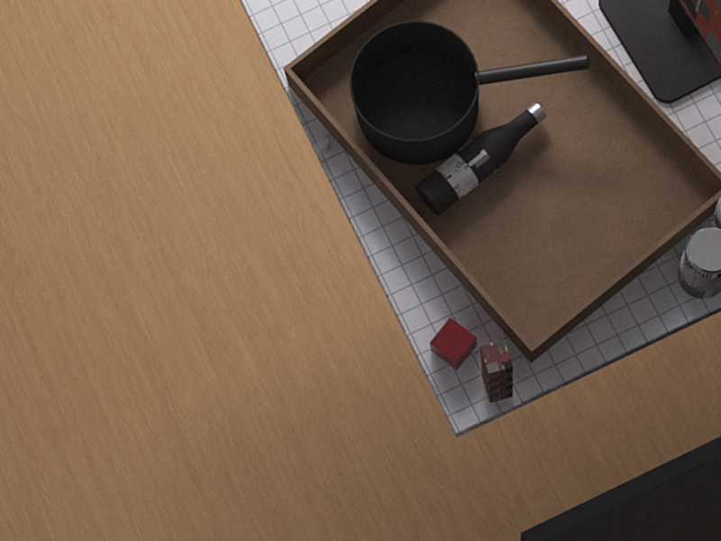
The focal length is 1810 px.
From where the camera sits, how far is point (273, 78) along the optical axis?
3.935 m

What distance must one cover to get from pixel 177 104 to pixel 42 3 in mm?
397

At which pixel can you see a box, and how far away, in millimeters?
[497, 371], 2567 millimeters

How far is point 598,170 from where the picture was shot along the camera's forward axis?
2.841 meters

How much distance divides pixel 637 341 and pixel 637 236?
0.166 m

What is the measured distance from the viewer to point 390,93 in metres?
2.901

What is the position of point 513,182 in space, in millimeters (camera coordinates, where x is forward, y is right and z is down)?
(2847, 240, -138)

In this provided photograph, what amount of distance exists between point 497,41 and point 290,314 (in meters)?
1.045

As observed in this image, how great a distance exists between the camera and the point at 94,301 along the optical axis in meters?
3.823

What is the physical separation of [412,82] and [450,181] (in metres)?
0.205

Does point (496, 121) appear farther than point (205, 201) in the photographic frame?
No

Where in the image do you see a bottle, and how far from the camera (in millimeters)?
(475, 161), 2799 millimeters

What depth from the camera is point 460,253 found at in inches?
111.05

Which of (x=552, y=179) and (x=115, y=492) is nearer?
(x=552, y=179)

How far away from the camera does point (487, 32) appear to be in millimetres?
2922

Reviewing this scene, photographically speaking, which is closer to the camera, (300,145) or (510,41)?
(510,41)

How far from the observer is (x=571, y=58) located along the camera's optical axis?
2748 mm

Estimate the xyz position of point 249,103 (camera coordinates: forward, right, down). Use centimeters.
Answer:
(392.3, -24.1, -36.1)

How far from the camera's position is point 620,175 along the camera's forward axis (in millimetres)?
2836
